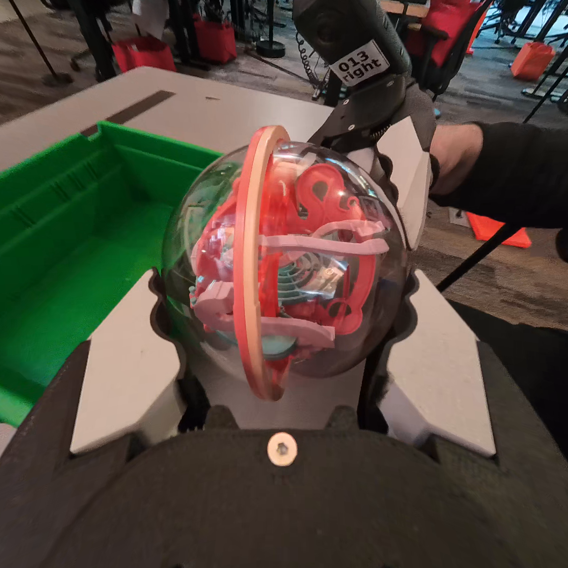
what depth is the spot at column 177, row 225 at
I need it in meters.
0.116 m
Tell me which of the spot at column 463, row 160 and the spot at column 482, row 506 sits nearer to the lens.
The spot at column 482, row 506
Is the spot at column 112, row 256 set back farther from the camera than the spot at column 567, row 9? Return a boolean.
False
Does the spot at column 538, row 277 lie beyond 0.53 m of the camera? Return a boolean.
True
